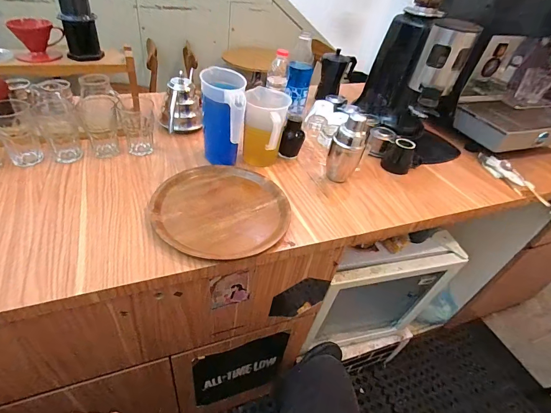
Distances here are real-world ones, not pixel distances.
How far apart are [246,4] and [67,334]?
2520mm

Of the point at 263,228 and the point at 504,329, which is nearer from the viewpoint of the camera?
the point at 263,228

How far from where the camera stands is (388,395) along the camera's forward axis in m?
1.373

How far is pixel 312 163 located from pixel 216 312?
463 mm

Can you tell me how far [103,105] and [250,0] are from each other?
1968 millimetres

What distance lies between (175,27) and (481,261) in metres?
2.328

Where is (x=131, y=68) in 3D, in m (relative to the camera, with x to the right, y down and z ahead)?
(-0.355, -0.339, 0.736)

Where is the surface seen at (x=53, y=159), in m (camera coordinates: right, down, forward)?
(-0.537, -0.115, 0.705)

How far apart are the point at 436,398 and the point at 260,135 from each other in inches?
53.68

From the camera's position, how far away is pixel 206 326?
2.304ft

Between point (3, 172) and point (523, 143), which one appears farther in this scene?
point (523, 143)

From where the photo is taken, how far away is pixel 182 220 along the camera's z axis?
62.3 centimetres

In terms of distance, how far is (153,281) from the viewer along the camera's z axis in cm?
53.0

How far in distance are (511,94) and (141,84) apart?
2.237 m

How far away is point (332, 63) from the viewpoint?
112.3 centimetres

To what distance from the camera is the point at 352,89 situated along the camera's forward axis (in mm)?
1288

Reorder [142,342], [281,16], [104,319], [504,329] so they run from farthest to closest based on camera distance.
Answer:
[281,16]
[504,329]
[142,342]
[104,319]

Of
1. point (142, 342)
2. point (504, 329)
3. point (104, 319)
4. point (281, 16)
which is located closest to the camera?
point (104, 319)

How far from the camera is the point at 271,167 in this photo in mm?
828

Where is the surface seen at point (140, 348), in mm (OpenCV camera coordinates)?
(-300, 313, 661)

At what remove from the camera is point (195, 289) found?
1.954 feet

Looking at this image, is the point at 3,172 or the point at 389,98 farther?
the point at 389,98

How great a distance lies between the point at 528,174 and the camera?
1160mm
